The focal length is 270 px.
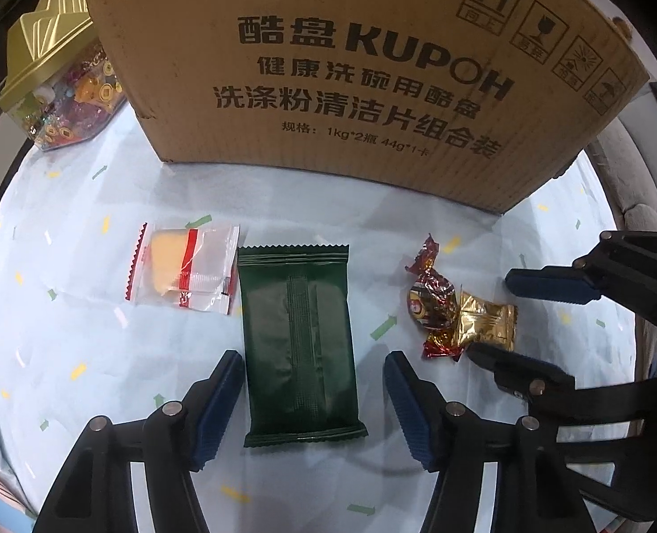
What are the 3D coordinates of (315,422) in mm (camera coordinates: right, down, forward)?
(-5, 66, 102)

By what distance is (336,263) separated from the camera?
131 millimetres

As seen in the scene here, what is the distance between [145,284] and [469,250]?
181mm

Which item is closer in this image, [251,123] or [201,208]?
[251,123]

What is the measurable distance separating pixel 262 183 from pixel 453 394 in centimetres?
15.4

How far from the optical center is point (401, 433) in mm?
111

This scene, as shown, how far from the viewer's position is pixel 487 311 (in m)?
0.127

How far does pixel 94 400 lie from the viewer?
95 mm

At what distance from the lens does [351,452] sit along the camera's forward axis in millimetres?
106

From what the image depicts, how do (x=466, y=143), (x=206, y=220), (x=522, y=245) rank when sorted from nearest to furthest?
(x=466, y=143) → (x=206, y=220) → (x=522, y=245)

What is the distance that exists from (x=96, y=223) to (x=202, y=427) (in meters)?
0.151

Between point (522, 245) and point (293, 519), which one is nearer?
point (293, 519)

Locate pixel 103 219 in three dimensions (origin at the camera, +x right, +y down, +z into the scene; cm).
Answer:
(-14.2, -3.3, 13.0)

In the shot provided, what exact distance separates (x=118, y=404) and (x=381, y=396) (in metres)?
0.136

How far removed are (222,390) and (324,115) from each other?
0.388 feet

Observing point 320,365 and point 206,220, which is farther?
point 206,220

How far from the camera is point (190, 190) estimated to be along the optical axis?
0.463 feet

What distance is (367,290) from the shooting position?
133 millimetres

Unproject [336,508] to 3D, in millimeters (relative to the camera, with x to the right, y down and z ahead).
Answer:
(6, 117, 95)

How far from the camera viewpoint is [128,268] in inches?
4.80

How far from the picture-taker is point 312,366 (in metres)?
0.110

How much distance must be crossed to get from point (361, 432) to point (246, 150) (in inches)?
5.95

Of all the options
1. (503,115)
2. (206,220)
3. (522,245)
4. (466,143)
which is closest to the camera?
(503,115)
